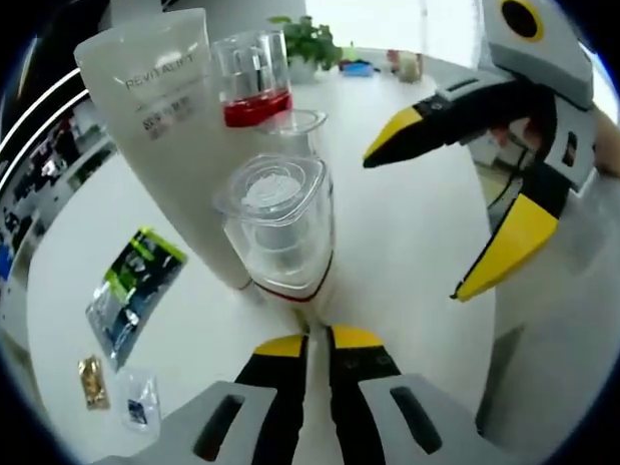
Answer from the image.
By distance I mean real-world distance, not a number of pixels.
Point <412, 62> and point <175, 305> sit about 116.7 cm from each other.
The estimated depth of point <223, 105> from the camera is 8.4 cm.
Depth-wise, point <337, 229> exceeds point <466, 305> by 6.7 cm.
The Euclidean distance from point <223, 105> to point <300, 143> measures 4.7 cm.
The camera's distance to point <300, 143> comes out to 7.9 cm.
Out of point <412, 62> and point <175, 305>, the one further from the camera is point <412, 62>.
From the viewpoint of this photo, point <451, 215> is 20.0 cm away.
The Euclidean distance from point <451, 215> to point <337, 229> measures 13.3 cm.
